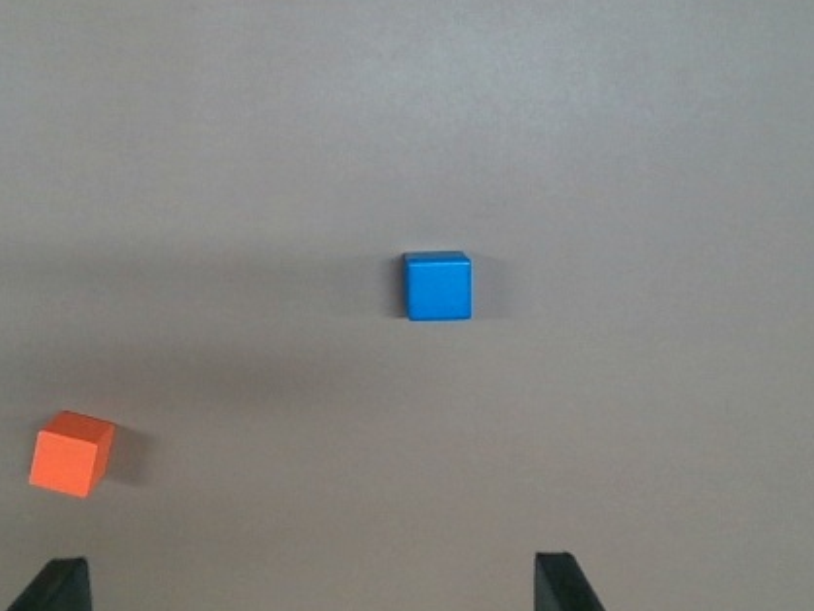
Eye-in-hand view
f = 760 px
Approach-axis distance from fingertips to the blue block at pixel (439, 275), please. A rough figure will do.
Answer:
17 in
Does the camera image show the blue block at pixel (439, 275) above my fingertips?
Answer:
yes
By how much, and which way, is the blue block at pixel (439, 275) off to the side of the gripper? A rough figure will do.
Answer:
3 in right
